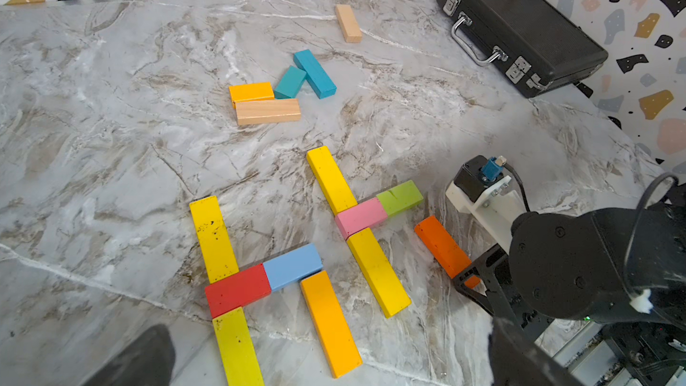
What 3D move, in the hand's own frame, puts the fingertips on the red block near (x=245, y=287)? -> The hand-frame displacement from the fingertips to the red block near (x=245, y=287) is 8.5 cm to the left, 16.6 cm down and 17.0 cm forward.
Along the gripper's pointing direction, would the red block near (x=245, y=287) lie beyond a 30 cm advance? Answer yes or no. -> No
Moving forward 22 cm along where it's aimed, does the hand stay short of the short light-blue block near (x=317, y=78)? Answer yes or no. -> Yes
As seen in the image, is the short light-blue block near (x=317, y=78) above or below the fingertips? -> In the image, the short light-blue block near (x=317, y=78) is above the fingertips.
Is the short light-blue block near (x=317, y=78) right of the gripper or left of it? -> In the photo, the short light-blue block near (x=317, y=78) is found to the left of the gripper.
